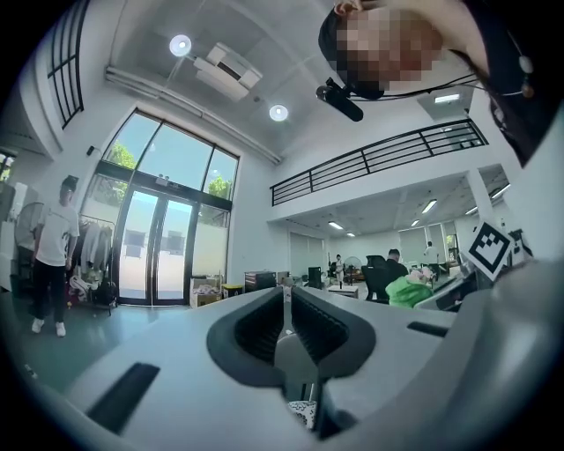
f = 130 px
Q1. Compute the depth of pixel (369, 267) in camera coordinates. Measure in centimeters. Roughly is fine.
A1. Somewhere near 154 cm.

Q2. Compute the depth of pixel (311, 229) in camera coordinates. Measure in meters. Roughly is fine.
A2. It's about 5.88 m away.

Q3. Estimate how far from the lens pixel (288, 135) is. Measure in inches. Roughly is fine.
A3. Around 173 in.

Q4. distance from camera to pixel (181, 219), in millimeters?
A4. Looks like 2631 mm.

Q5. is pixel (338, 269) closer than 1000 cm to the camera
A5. Yes.

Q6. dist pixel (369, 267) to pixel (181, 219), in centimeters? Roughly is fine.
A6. It's about 376 cm.

